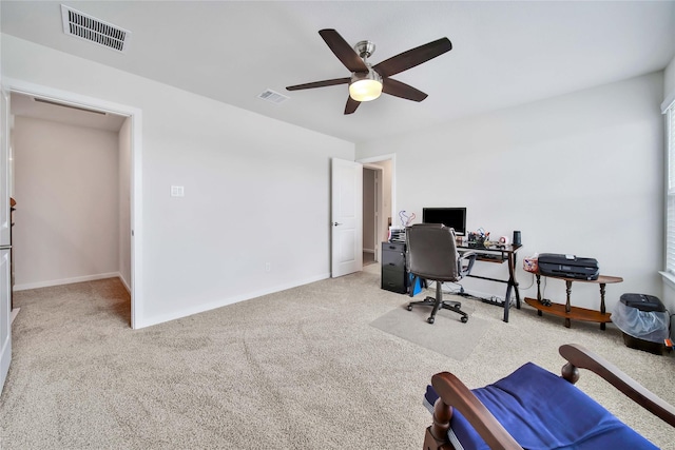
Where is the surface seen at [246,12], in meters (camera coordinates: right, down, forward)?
(-0.61, -1.42, 1.73)

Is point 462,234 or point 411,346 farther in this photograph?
point 462,234

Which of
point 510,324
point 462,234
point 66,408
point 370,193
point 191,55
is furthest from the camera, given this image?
point 370,193

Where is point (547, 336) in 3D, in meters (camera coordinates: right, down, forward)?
(1.94, 1.03, 2.41)

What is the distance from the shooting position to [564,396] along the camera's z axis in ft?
3.29

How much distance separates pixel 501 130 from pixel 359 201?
2.44 m

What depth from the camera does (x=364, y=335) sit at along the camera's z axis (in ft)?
7.97

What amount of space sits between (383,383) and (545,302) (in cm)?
227

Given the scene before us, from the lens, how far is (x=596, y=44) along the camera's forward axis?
2039 millimetres

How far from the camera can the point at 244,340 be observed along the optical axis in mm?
2332

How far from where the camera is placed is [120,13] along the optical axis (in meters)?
1.75

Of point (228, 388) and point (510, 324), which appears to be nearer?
point (228, 388)

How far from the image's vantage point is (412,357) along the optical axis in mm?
2070

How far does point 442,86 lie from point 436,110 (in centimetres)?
62

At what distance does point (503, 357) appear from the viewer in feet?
6.77

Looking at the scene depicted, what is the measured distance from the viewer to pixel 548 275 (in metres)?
2.65

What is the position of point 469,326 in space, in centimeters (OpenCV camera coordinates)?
(134, 102, 263)

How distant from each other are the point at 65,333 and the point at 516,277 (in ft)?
15.8

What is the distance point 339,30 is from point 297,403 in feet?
8.25

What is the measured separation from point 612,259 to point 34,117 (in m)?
7.46

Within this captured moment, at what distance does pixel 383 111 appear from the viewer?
335 centimetres

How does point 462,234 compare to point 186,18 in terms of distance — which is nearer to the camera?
point 186,18

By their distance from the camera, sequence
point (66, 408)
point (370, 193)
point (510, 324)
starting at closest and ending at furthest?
1. point (66, 408)
2. point (510, 324)
3. point (370, 193)
